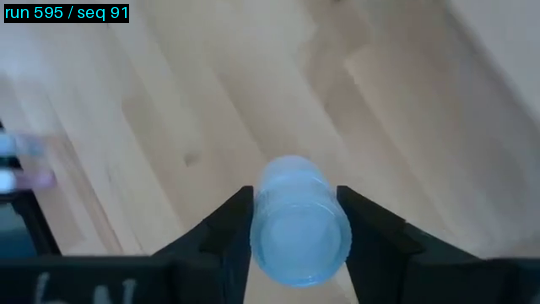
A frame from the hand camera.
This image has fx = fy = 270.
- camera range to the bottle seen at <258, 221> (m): 0.082
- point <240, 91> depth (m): 0.352
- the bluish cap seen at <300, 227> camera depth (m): 0.081
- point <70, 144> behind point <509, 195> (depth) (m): 0.107
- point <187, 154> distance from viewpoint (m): 0.361
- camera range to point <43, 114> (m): 0.407
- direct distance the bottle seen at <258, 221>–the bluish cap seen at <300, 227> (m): 0.013
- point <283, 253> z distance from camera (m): 0.081
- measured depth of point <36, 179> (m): 0.377
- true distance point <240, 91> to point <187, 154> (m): 0.109
